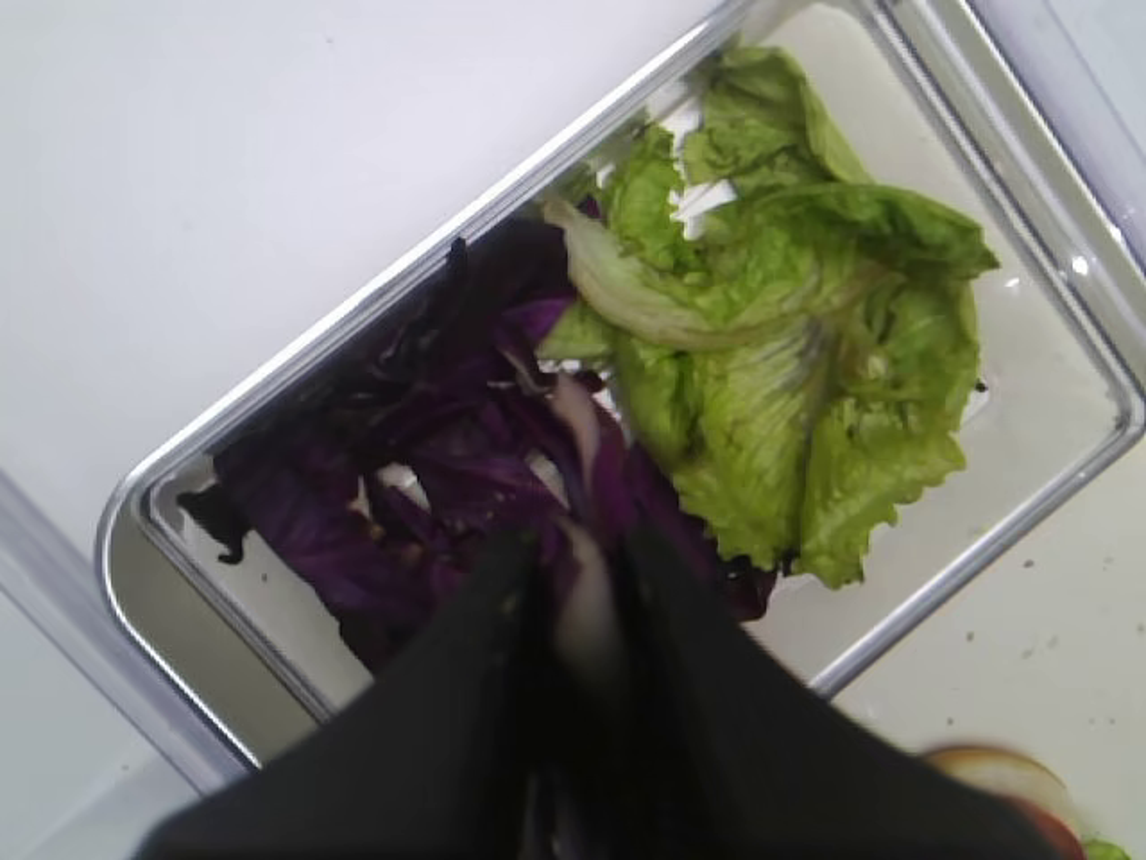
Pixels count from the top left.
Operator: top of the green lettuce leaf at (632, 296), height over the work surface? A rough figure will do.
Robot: 3 cm
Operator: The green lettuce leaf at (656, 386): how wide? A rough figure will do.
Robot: 2 cm
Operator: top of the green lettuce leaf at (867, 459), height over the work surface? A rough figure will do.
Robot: 3 cm
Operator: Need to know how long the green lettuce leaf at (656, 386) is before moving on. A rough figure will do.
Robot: 3 cm
